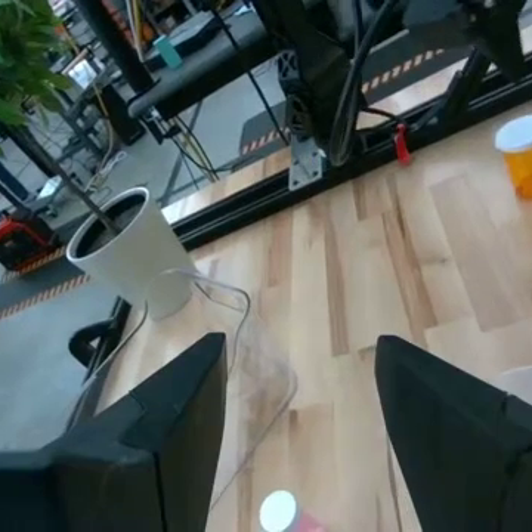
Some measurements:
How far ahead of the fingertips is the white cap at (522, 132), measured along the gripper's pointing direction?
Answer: 35.7 centimeters
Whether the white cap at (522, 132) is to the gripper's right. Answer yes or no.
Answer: Yes
